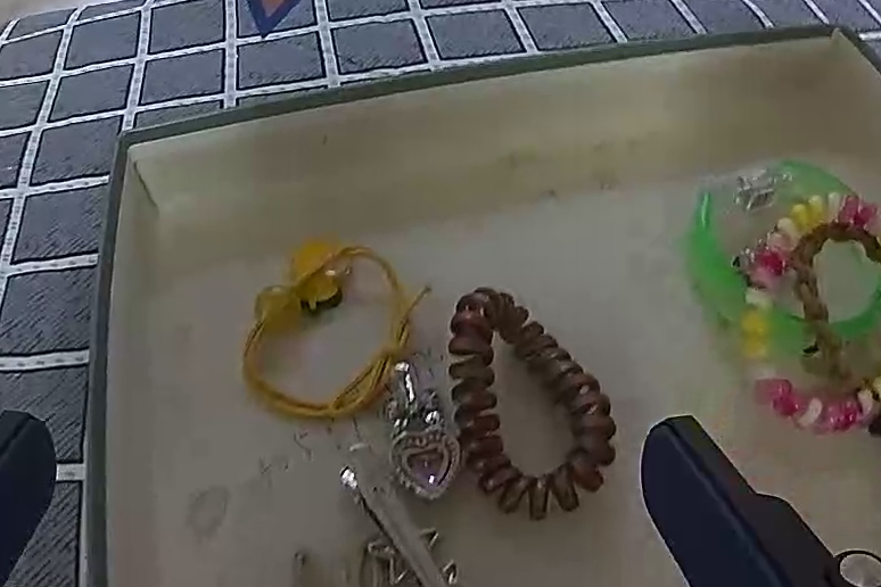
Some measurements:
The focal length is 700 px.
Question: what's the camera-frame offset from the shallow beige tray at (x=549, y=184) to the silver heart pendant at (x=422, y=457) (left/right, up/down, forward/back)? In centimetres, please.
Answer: 4.9 centimetres left, 7.2 centimetres down, 6.1 centimetres back

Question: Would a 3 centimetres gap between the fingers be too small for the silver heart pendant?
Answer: no

